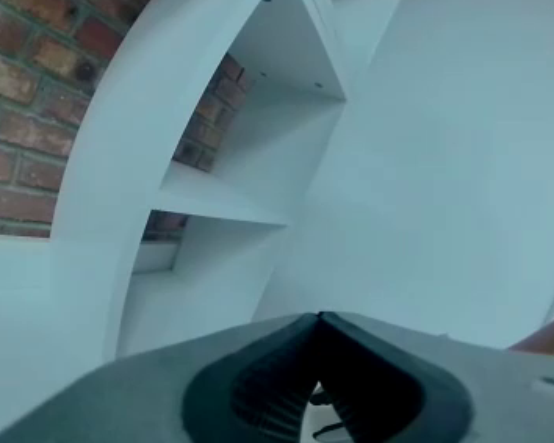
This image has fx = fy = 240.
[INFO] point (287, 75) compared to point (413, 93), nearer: Point (287, 75).
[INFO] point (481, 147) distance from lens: 52 centimeters.
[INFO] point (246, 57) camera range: 38 centimeters.
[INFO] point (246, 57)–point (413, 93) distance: 56 centimeters.
